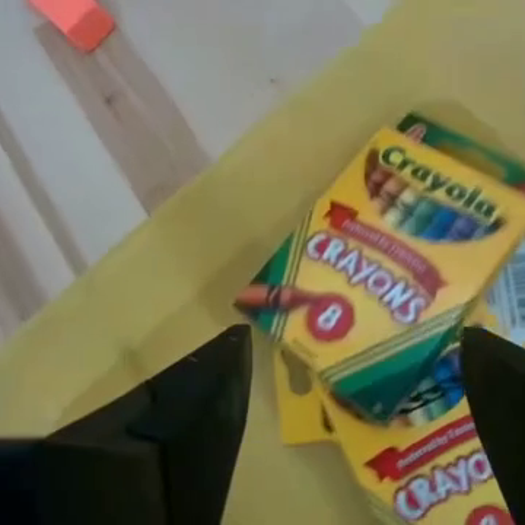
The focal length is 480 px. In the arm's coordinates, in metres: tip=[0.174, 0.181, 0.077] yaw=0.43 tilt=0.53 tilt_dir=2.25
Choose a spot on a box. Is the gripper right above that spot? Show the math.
Box: at (365, 290)
Where the gripper would land: (367, 344)
Offset right in the picture ≈ 0.000 m
Offset up in the picture ≈ 0.019 m
Picture right, in the arm's axes = (cos(yaw), sin(yaw)) = (cos(0.43), sin(0.43)) = (0.909, 0.417)
Picture up, in the arm's axes = (-sin(yaw), cos(yaw)) = (-0.417, 0.909)
Move = offset right × picture right + offset up × picture up = 0.000 × (0.909, 0.417) + 0.019 × (-0.417, 0.909) = (-0.008, 0.017) m
New position = tip + move = (0.174, 0.181) + (-0.008, 0.017) = (0.166, 0.198) m
Length of the move = √((-0.008)² + 0.017²) = 0.019 m
Lined up (within 0.02 m)? 0.019 < 0.02, so yes
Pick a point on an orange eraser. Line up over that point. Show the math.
Orange eraser: at (89, 29)
Where the gripper would land: (367, 344)
Offset right in the picture ≈ -0.133 m
Offset up in the picture ≈ 0.150 m
Picture right, in the arm's axes = (cos(yaw), sin(yaw)) = (cos(0.43), sin(0.43)) = (0.909, 0.417)
Picture up, in the arm's axes = (-sin(yaw), cos(yaw)) = (-0.417, 0.909)
Move = offset right × picture right + offset up × picture up = -0.133 × (0.909, 0.417) + 0.150 × (-0.417, 0.909) = (-0.183, 0.081) m
New position = tip + move = (0.174, 0.181) + (-0.183, 0.081) = (-0.009, 0.262) m
Length of the move = √((-0.183)² + 0.081²) = 0.200 m
Lined up before the move (within 0.02 m)? 0.200 ≥ 0.02, so no
